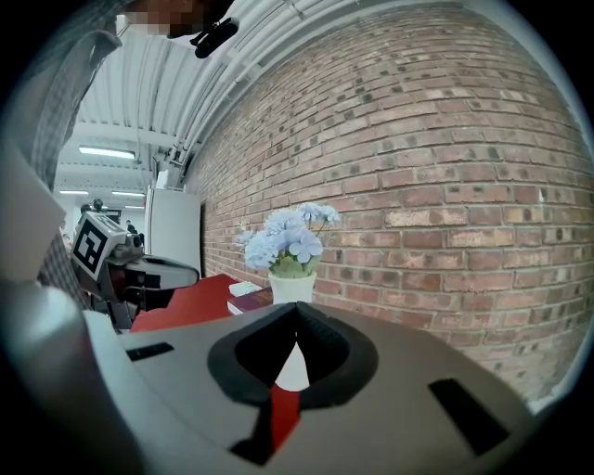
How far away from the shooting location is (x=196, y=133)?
1387 millimetres

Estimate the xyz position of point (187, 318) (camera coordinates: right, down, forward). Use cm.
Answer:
(-40.8, 31.1, 40.0)

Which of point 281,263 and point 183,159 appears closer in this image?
point 281,263

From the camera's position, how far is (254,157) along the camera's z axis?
0.775m

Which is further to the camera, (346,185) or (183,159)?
(183,159)

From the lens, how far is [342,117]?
0.429m

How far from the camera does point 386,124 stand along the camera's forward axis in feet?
1.109

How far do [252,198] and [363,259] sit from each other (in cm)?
65.7

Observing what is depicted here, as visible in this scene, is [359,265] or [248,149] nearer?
[359,265]

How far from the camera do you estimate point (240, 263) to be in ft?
2.817

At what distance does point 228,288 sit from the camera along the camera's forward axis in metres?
0.730

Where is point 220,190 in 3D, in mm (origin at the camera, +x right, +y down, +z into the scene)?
(-663, -392, 1096)

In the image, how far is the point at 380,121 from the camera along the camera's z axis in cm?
34.7

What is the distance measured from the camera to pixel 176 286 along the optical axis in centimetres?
13.8

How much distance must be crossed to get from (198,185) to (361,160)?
2.076m

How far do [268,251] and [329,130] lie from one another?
0.554 meters

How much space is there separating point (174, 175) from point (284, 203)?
351.4cm

